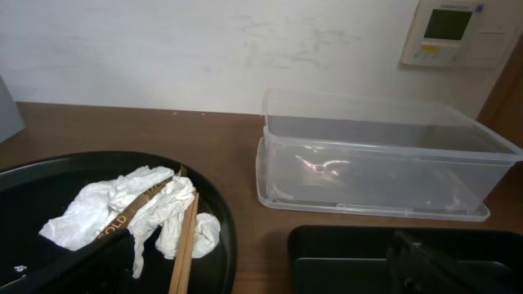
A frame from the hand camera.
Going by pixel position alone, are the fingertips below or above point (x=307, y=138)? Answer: Below
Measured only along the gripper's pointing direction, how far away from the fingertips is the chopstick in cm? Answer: About 12 centimeters
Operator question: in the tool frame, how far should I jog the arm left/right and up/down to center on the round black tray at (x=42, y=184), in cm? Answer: 30 centimeters left; 12 centimeters down
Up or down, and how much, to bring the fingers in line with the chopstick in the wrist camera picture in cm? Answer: 13 centimeters down
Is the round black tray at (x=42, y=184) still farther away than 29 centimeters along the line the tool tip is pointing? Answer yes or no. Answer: No
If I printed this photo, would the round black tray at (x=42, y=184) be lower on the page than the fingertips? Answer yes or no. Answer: No
